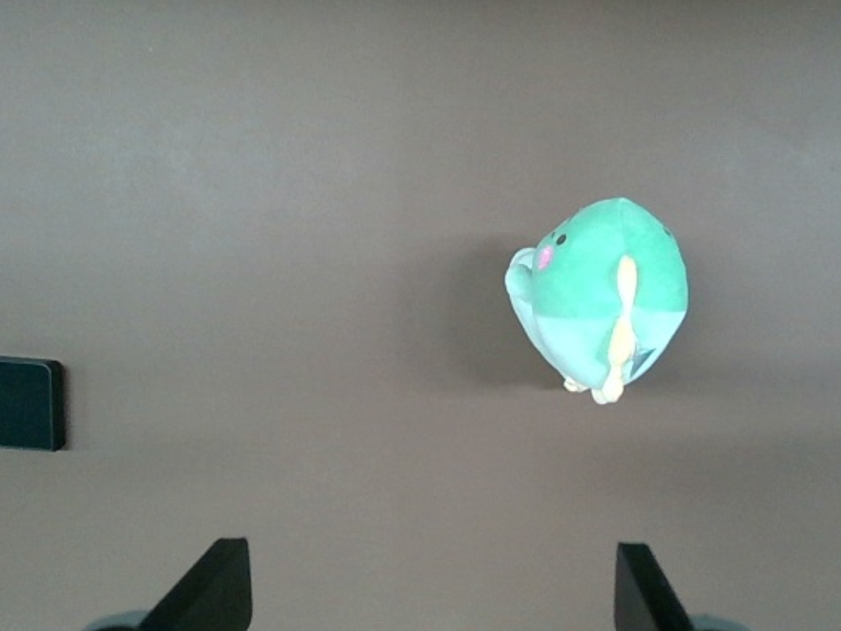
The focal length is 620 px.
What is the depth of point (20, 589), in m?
0.60
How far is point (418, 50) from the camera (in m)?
0.53
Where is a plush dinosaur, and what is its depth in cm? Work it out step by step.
Pixel: (598, 292)
Edges: (560, 226), (652, 363)
Size in the image = sqrt((652 - 560)^2 + (363 - 226)^2) = 165 px
Actual size ≈ 10.7 cm
Depth = focal length * actual size / size in the image = 620 * 10.7 / 165 = 40.2 cm
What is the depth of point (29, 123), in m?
0.54
